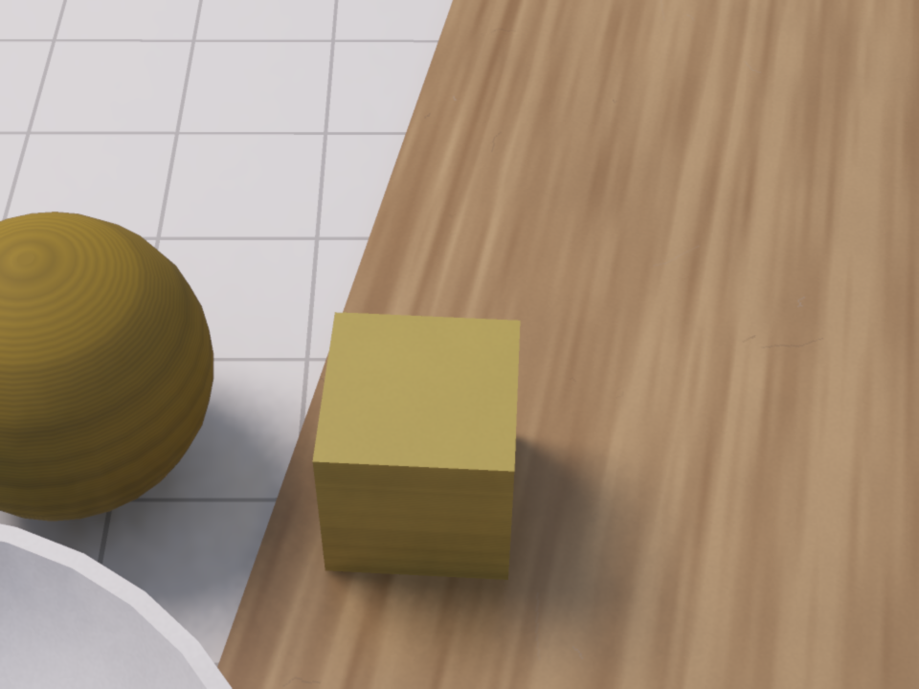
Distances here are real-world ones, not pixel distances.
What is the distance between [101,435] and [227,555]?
4.1 cm

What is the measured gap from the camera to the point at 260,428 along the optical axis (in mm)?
303

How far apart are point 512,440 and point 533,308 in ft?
0.23

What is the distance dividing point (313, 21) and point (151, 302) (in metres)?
0.15

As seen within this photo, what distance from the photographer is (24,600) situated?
241 millimetres

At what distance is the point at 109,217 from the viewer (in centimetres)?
34.2

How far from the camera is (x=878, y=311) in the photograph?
1.055 ft

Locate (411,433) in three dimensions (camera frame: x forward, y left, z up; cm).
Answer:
(25.6, 0.8, -1.5)

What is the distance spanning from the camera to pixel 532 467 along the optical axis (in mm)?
294

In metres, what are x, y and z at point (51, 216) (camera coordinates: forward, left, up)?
(0.267, 0.073, 0.023)

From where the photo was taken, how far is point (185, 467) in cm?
29.6

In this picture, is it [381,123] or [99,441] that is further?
[381,123]

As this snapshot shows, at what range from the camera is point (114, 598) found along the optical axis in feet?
0.76

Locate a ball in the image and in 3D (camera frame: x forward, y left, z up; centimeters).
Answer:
[93, 366], at (25.1, 6.1, -0.4)

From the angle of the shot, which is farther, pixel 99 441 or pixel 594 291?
pixel 594 291

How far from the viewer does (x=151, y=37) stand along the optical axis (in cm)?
38.6

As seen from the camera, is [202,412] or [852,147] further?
[852,147]
